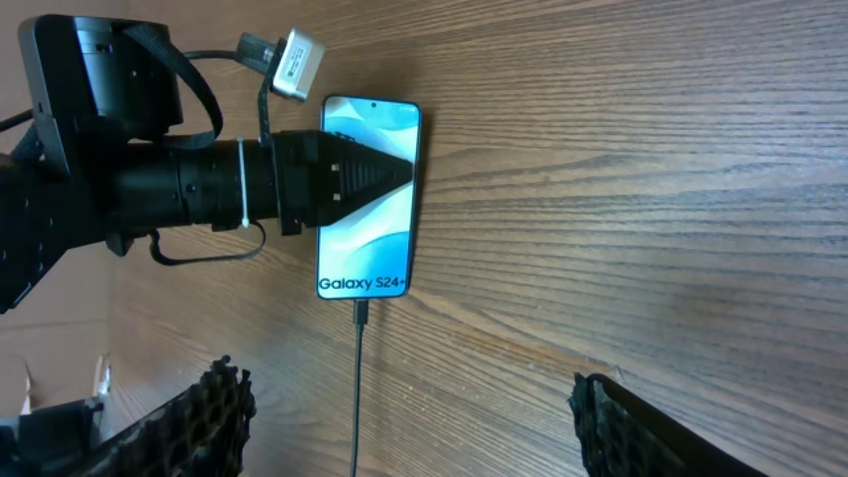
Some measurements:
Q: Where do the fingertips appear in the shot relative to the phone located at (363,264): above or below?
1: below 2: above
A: 1
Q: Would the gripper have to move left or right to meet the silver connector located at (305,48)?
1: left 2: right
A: 1
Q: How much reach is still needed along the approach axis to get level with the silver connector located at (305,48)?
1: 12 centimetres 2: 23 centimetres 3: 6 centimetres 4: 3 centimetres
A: 2
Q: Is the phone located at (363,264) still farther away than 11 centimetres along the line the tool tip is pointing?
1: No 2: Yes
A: 2
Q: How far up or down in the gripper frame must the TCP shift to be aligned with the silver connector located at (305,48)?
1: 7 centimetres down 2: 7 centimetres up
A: 2
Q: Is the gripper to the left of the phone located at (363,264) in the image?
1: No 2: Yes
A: 1
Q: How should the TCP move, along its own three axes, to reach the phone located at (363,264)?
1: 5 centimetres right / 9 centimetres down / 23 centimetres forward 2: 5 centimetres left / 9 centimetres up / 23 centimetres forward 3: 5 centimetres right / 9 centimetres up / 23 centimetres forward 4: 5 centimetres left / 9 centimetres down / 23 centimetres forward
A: 4
